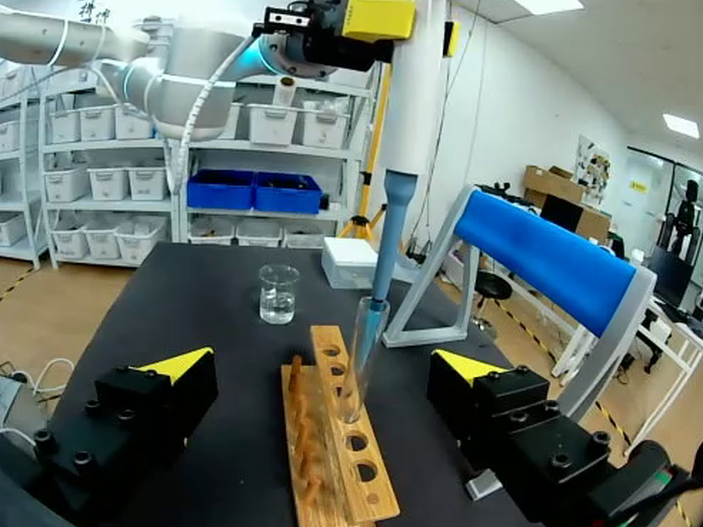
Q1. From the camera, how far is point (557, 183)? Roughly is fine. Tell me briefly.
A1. Roughly 2.7 metres from the viewpoint.

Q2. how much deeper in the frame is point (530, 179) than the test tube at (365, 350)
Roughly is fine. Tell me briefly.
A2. My estimate is 2.5 metres.

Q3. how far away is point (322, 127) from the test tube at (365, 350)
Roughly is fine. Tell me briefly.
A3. The distance is about 1.7 metres.

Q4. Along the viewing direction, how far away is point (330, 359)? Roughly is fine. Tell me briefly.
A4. Around 0.3 metres.

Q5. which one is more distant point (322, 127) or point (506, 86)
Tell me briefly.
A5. Point (506, 86) is further.

